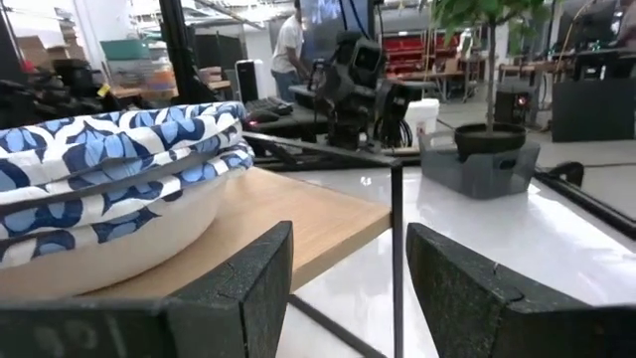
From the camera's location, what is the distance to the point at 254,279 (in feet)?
0.214

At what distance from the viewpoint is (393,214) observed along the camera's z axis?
214 millimetres

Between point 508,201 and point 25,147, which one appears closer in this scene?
point 25,147

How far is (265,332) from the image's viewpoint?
0.071m

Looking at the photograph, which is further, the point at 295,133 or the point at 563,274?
the point at 295,133

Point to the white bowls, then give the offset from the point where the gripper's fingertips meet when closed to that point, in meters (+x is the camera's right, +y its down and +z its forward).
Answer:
(149, 246), offset (-0.093, 0.013, 0.045)

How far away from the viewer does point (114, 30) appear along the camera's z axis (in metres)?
2.972

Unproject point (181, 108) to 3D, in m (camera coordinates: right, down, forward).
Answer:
(-0.110, -0.057, 0.251)

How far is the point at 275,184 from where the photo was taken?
0.272 m

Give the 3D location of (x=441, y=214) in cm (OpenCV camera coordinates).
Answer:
(20.3, 5.5, 53.7)

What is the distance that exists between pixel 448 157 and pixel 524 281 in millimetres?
609

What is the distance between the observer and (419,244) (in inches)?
3.58

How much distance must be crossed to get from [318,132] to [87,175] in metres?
1.224

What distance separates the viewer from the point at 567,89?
2.552 metres

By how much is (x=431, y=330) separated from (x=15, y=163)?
134mm

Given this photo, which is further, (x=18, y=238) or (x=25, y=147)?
(x=25, y=147)

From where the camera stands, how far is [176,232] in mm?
164

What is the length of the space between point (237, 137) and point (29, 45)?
402.9 cm
